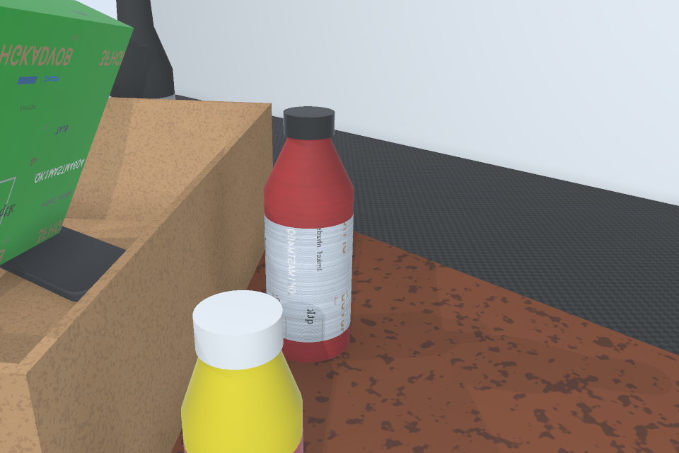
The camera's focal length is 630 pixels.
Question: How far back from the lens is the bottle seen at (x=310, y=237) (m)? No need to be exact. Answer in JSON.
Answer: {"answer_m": 0.37}

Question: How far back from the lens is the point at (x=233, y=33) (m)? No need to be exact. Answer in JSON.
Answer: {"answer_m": 4.80}

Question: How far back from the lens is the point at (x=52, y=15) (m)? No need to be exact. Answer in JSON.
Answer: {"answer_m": 0.38}

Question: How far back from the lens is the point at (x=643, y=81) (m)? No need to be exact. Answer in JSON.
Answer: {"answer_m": 3.07}

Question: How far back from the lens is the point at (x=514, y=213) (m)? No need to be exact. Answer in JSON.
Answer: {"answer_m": 2.98}

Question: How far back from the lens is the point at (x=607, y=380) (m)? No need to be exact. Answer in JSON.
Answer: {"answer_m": 0.39}

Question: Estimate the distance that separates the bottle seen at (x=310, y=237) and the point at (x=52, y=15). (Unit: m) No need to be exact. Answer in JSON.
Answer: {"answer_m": 0.20}

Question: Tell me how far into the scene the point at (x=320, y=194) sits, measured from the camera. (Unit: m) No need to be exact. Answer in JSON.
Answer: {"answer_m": 0.36}

